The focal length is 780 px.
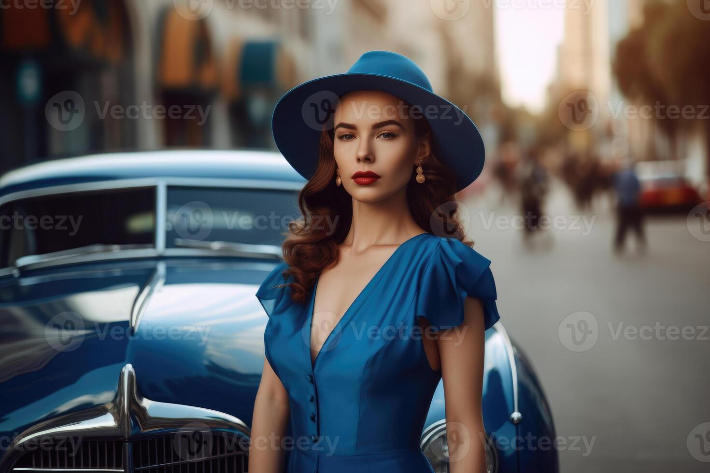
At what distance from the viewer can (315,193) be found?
209 centimetres

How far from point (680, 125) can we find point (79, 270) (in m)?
34.3

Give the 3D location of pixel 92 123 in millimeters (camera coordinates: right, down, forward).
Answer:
(-5245, -2253, 15664)

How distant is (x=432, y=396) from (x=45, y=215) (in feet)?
9.03

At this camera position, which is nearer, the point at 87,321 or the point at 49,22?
the point at 87,321

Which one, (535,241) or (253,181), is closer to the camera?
(253,181)

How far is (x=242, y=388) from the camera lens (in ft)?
8.21

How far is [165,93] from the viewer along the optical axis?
19.0 meters

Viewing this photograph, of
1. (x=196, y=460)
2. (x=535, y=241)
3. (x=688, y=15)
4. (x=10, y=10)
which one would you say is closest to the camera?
(x=196, y=460)

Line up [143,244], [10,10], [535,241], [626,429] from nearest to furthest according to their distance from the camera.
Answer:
[143,244]
[626,429]
[10,10]
[535,241]

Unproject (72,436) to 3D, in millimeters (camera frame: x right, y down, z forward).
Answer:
(-869, 615, 2410)

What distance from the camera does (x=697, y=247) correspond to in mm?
15484

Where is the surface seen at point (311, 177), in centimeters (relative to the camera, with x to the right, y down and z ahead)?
(-12, -16, 215)

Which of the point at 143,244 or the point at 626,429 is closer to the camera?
the point at 143,244

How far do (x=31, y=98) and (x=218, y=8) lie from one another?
37.6 feet

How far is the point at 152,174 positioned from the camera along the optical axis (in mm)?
3881

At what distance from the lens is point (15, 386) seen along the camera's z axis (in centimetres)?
249

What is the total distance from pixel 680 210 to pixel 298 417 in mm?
22543

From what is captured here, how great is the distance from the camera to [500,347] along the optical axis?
2926 millimetres

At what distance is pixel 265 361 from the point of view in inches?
77.1

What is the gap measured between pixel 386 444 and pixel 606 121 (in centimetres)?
7268

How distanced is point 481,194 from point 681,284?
3263 centimetres

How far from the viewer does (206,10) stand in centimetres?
2062
